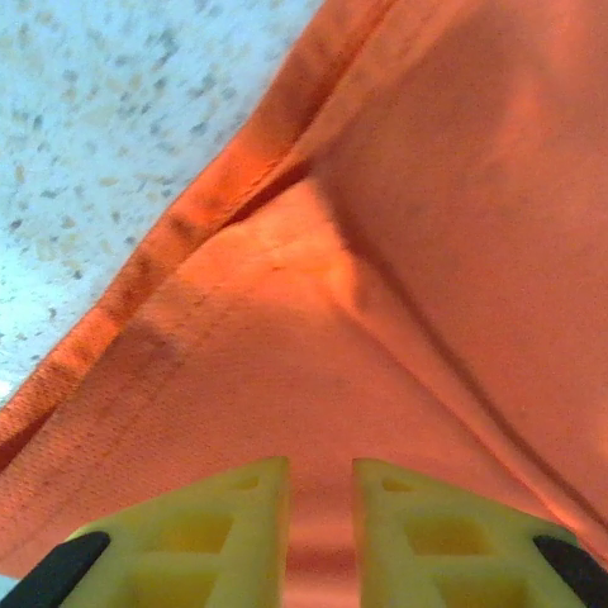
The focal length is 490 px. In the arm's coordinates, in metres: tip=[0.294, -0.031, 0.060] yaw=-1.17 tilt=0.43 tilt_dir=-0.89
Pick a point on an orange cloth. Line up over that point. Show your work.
Orange cloth: at (441, 269)
Where the gripper would land: (248, 371)
Offset right in the image ≈ 0.060 m
Offset up in the image ≈ 0.022 m
Image right, in the arm's axes = (cos(yaw), sin(yaw)) = (cos(-1.17), sin(-1.17)) = (0.390, -0.921)
Image up, in the arm's axes = (-sin(yaw), cos(yaw)) = (0.921, 0.390)
Move = offset right × image right + offset up × image up = 0.060 × (0.390, -0.921) + 0.022 × (0.921, 0.390) = (0.044, -0.047) m
New position = tip + move = (0.294, -0.031) + (0.044, -0.047) = (0.338, -0.078) m
Distance to move = √(0.044² + (-0.047)²) = 0.064 m
Lined up before the move (within 0.02 m)? 0.064 ≥ 0.02, so no
